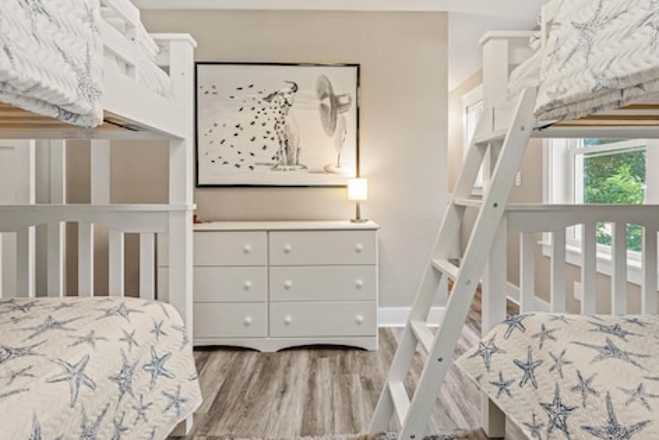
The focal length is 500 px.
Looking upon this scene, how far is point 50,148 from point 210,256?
41.1 inches

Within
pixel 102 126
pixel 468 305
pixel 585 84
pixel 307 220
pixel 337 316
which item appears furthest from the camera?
pixel 307 220

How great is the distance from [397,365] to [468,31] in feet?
9.98

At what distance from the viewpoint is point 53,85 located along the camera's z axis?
3.01 ft

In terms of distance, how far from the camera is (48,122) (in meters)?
1.61

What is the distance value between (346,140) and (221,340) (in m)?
1.60

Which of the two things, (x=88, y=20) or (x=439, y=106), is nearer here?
(x=88, y=20)

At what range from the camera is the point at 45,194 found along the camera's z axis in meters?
2.73

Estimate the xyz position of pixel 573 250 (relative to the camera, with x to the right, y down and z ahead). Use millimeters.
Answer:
(1698, 213, 3479)

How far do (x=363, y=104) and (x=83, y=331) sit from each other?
268 centimetres

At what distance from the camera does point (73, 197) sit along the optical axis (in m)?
3.46

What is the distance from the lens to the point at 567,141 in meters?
3.67

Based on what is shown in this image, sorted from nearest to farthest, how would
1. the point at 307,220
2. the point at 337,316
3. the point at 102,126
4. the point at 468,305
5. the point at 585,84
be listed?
1. the point at 585,84
2. the point at 468,305
3. the point at 102,126
4. the point at 337,316
5. the point at 307,220

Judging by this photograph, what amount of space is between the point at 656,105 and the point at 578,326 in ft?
2.11

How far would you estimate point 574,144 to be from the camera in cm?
361

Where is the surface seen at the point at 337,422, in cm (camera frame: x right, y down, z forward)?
(3, 82, 204)

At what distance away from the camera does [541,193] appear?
393 centimetres

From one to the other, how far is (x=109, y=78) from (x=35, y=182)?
5.85 feet

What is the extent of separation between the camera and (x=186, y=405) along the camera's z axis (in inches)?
66.2

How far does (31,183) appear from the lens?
265 cm

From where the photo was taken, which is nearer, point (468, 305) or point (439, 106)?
point (468, 305)

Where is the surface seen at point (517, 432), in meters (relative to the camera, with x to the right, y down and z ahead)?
(0.74, 0.84, 1.99)

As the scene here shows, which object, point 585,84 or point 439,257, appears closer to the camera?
point 585,84
